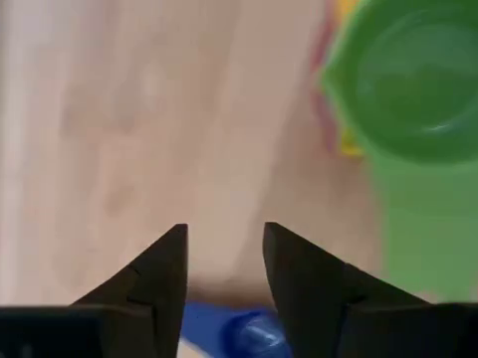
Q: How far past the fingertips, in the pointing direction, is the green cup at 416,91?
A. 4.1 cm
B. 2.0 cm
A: A
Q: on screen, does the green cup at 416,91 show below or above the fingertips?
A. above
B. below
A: A
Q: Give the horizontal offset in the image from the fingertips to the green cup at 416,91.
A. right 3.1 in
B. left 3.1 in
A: A
